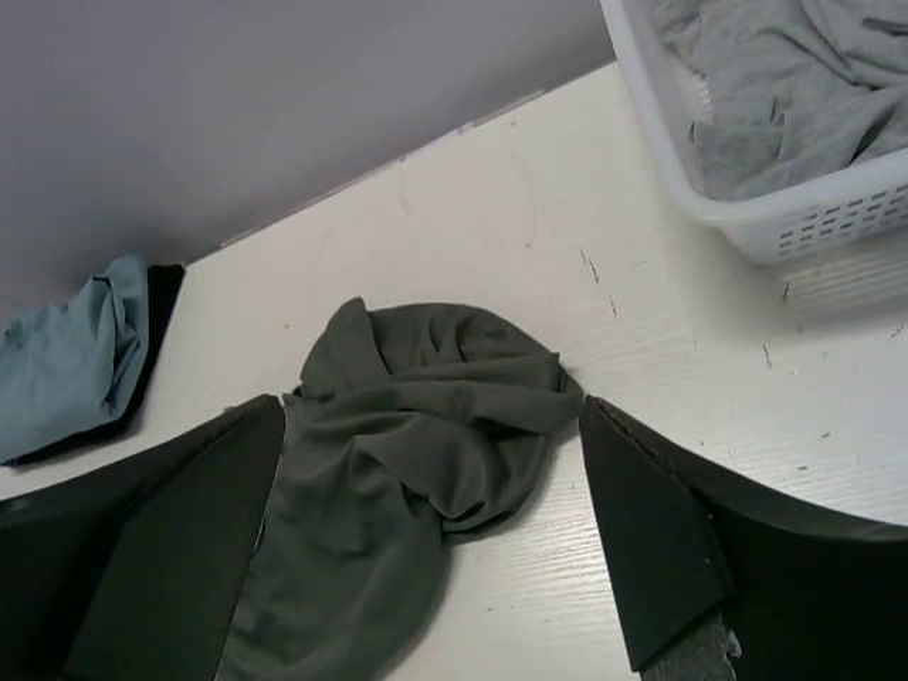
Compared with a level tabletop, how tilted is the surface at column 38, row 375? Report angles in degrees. 2°.
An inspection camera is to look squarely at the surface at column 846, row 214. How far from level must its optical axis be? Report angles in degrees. 19°.
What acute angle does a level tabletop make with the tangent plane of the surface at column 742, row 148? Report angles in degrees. 26°.
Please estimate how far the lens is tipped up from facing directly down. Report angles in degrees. 41°.
